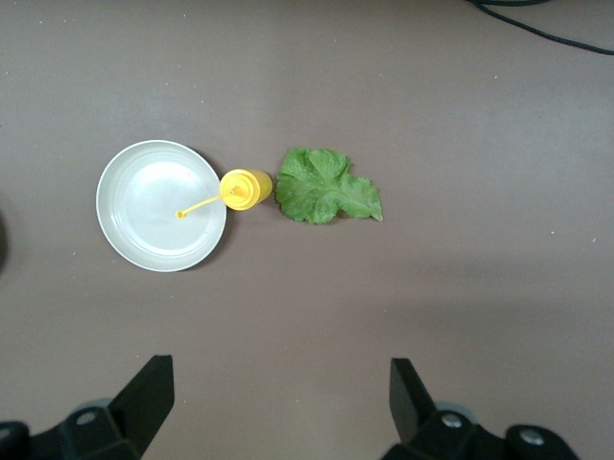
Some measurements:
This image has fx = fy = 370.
Operator: Determine the left-right offset of the leaf from the fingertips.
Robot: Right: 2.6 cm.
Operator: On the wrist camera, does the arm need to shift up or down to be pointed dead at the leaf?
Robot: Up.
Operator: Along the approach direction, how far must the gripper still advance to reach the leaf?
Robot: 40.4 cm.
